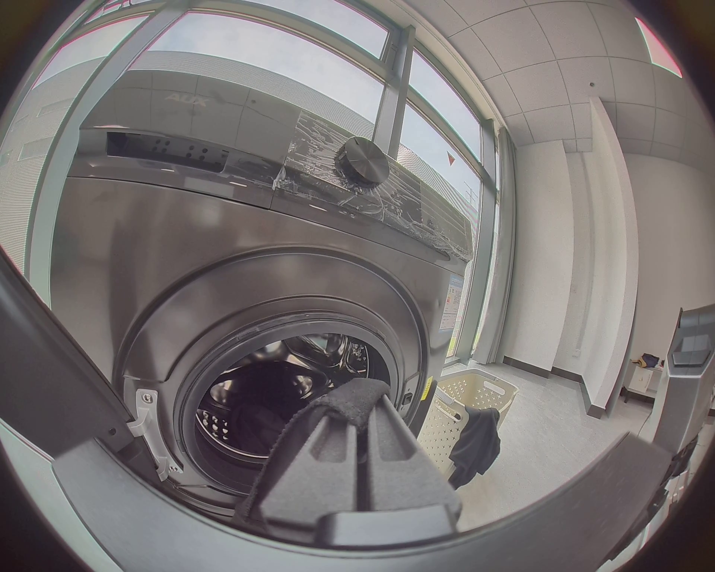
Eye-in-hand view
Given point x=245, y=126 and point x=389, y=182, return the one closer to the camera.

point x=245, y=126

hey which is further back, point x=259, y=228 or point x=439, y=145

point x=439, y=145

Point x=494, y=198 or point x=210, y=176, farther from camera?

point x=494, y=198

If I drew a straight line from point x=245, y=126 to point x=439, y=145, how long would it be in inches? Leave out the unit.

67.4

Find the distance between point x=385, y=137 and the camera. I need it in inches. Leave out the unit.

34.2

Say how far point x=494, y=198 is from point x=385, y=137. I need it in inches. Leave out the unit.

65.9

